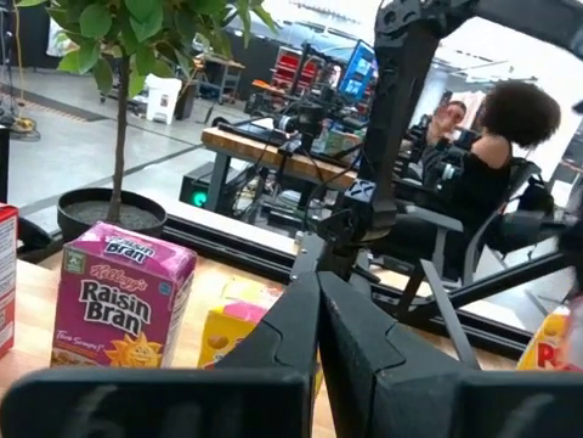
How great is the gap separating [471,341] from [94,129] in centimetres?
455.2

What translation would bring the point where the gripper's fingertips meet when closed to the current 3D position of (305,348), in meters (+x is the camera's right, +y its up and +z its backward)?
(-0.006, -0.001, 0.046)

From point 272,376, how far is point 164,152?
14.911ft

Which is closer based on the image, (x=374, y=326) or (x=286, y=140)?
(x=374, y=326)

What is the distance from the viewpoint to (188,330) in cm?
37.6

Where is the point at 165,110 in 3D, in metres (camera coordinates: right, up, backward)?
(-1.762, 1.521, -5.474)

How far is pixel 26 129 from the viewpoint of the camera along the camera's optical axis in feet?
11.83

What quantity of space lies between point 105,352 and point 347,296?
0.729 ft

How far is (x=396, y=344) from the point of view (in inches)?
2.58

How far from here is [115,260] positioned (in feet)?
0.76

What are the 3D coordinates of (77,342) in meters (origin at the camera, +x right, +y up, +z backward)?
(-0.140, -0.080, -0.251)

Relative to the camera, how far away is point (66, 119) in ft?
13.99

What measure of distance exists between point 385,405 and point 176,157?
4.42 m

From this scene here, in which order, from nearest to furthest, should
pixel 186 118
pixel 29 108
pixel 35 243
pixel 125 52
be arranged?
pixel 125 52
pixel 35 243
pixel 29 108
pixel 186 118

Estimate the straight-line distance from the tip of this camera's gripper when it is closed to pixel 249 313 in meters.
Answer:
0.12

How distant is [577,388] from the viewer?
0.04 meters

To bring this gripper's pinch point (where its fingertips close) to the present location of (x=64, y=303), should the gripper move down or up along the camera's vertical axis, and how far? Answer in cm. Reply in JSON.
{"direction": "down", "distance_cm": 3.4}

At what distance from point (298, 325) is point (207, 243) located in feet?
1.87

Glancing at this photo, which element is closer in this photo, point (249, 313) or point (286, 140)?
point (249, 313)

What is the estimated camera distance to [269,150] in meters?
1.57

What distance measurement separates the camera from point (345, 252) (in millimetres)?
588

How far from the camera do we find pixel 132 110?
18.097 ft

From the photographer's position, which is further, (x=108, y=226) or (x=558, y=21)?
(x=558, y=21)

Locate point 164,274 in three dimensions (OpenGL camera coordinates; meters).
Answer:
(-0.076, -0.033, -0.234)

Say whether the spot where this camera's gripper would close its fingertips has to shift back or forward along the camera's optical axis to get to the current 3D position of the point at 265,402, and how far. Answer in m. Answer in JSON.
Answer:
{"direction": "back", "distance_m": 0.075}

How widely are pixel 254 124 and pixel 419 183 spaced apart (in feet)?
2.71

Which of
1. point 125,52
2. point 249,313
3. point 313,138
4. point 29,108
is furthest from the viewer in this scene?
point 29,108
